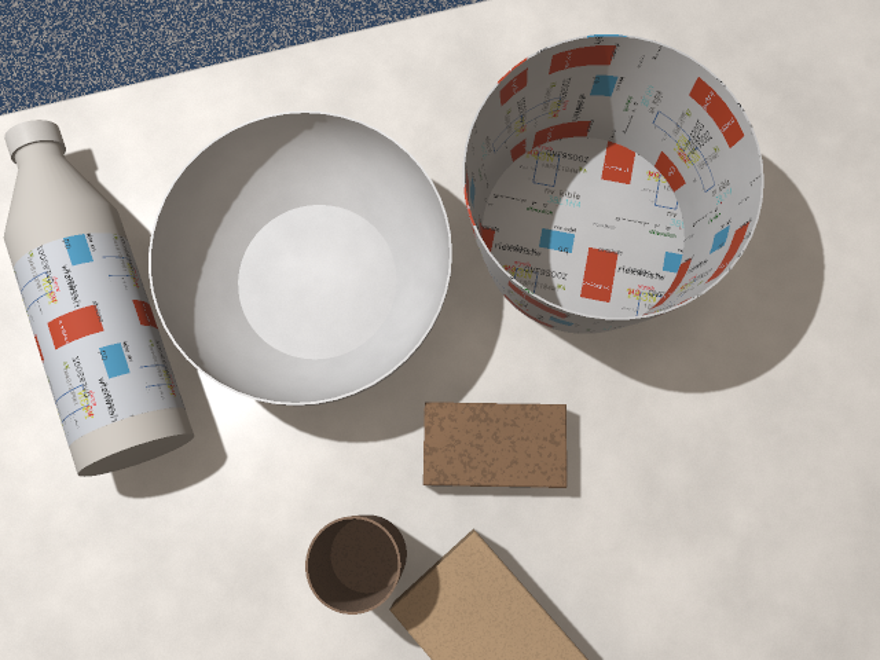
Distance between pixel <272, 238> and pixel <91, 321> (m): 0.117
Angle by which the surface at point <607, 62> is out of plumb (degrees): 6
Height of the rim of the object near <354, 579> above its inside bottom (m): 0.075
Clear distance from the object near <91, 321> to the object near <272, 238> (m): 0.015
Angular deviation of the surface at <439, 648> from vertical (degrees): 90
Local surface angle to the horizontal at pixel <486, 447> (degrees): 0
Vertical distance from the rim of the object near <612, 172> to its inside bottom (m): 0.100
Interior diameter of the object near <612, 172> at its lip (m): 0.142
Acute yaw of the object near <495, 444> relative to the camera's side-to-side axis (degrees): 1
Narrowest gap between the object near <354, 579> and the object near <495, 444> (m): 0.027
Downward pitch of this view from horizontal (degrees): 79
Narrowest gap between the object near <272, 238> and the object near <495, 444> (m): 0.028
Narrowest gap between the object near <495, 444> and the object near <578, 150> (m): 0.041
